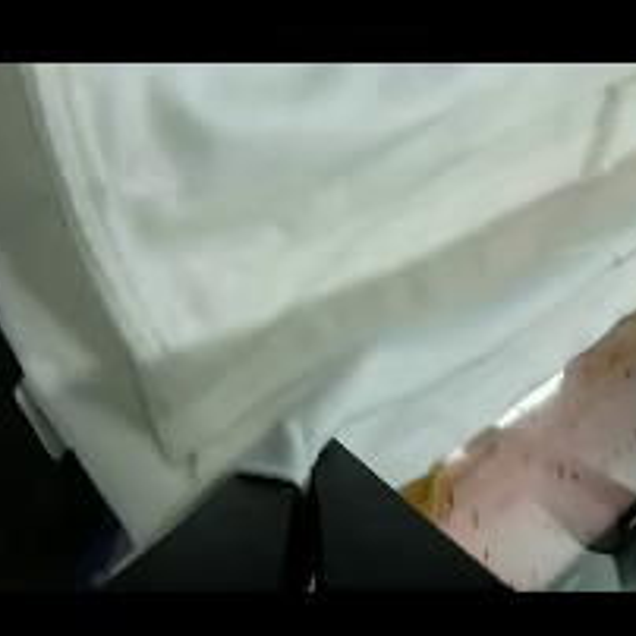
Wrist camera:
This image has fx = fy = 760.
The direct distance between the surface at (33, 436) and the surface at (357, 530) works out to 178 millimeters.
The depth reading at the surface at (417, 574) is 112 millimeters.
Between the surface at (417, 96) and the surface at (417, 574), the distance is 260 millimeters.
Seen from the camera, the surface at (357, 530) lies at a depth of 127 millimeters.
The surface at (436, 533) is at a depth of 123 millimeters.
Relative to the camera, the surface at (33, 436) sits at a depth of 268 millimeters.
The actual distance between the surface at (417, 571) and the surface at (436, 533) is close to 12 millimeters.
